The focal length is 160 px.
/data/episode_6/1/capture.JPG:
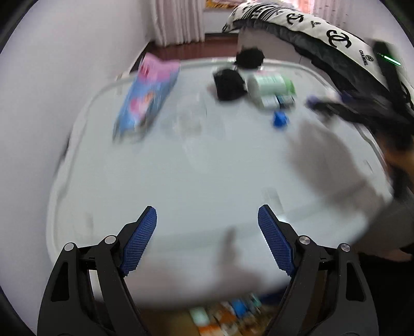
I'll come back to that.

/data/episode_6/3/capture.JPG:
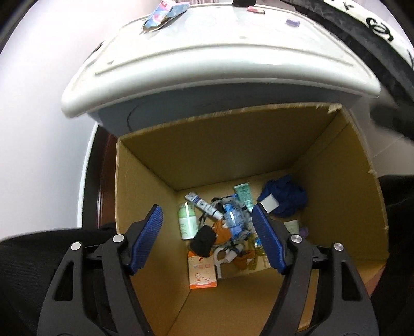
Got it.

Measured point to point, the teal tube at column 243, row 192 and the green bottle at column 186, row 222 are 17.3 cm apart.
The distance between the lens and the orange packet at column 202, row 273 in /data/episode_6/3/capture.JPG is 33.6 cm.
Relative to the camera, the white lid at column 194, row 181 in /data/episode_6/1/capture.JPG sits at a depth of 18.0 cm.
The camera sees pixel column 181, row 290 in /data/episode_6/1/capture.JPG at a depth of 11.6 cm.
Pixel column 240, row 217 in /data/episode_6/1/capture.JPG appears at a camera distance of 15.7 cm.
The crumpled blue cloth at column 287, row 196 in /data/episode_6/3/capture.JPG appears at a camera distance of 37.7 cm.
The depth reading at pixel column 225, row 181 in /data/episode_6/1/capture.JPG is 17.9 cm.
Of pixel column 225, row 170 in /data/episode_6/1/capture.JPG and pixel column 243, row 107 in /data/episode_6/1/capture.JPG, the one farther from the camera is pixel column 243, row 107 in /data/episode_6/1/capture.JPG.
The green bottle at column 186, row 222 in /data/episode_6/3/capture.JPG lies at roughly 38.8 cm from the camera.
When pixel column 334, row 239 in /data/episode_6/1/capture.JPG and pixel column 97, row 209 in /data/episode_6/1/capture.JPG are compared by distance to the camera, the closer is pixel column 334, row 239 in /data/episode_6/1/capture.JPG.
